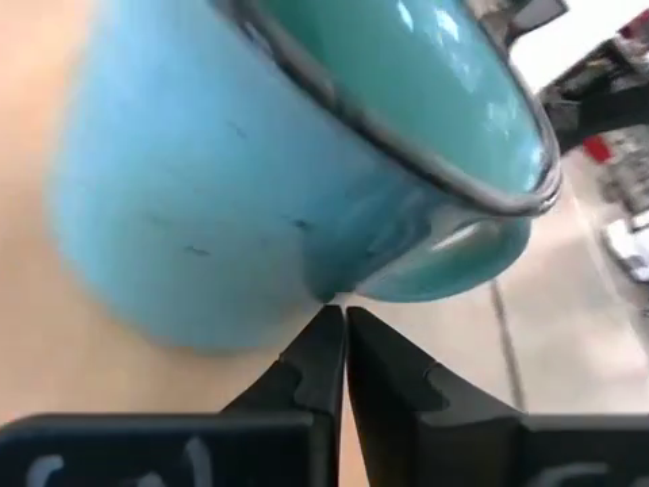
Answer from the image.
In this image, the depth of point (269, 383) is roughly 7 cm.
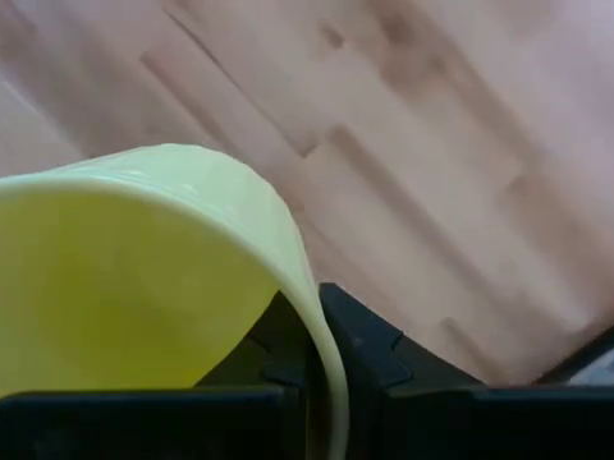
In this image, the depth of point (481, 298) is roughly 37 cm.
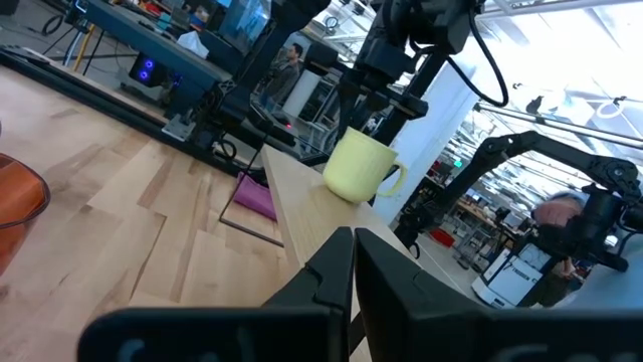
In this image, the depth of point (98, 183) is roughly 43 cm.
